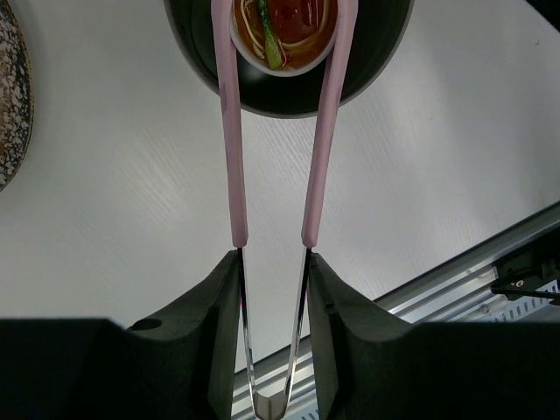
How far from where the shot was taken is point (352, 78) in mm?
153

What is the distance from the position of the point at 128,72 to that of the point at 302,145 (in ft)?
0.519

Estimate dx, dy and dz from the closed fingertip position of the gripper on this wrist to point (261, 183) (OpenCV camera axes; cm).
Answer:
(-1.7, -4.8, 17.8)

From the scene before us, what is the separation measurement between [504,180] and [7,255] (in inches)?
20.13

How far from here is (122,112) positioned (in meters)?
0.282

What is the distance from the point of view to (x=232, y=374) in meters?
0.092

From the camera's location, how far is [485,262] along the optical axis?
1.366 ft

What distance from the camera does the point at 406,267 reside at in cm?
39.9

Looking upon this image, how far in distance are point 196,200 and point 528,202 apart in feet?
1.230

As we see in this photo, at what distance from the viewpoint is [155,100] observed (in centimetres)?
28.3

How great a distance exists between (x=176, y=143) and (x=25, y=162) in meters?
0.125

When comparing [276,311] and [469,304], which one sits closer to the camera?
[276,311]

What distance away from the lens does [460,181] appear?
1.197 ft

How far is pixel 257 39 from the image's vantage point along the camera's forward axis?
0.113 metres

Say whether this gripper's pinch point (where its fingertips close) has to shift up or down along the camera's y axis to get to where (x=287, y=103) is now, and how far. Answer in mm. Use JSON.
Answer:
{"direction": "up", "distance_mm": 64}

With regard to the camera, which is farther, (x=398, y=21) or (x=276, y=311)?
(x=276, y=311)

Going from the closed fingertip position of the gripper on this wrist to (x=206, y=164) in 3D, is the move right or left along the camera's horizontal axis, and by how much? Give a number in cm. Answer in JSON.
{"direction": "left", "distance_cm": 6.7}

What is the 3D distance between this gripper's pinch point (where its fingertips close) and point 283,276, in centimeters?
23.0

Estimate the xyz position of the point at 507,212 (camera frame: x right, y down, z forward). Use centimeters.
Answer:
(26.2, -0.1, 39.2)

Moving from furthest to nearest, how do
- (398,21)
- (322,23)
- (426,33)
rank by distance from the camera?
(426,33), (398,21), (322,23)

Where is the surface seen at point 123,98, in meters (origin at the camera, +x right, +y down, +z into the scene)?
(-0.129, -0.094, 0.278)

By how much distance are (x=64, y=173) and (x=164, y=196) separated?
3.37 inches

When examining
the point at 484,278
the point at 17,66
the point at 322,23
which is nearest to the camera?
the point at 322,23

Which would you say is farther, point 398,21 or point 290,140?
point 290,140

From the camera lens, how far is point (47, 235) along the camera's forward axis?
0.312 m

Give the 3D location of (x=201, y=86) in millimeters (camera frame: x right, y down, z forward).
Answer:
(-67, -106, 285)

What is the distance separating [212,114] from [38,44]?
135 mm
